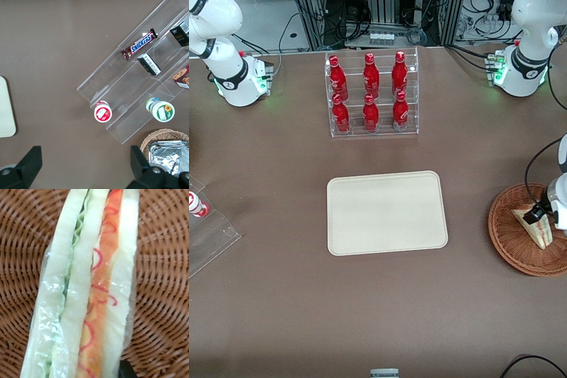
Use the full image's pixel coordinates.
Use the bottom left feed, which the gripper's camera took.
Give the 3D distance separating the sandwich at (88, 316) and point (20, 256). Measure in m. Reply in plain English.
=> The sandwich at (88, 316) and point (20, 256) sit about 0.104 metres from each other.
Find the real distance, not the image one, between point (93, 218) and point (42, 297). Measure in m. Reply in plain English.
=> A string stretched from point (93, 218) to point (42, 297) would measure 0.058 metres.
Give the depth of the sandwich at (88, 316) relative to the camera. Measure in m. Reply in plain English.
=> From the viewpoint of this photo, the sandwich at (88, 316) is 0.143 metres away.
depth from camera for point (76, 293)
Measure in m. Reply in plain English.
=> The camera sees point (76, 293) at a depth of 0.146 metres.
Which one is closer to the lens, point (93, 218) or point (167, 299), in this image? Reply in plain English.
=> Comparing point (93, 218) with point (167, 299), the nearer to the camera is point (93, 218).
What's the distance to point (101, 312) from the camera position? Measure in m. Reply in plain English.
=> Point (101, 312) appears at a camera distance of 0.145 metres.
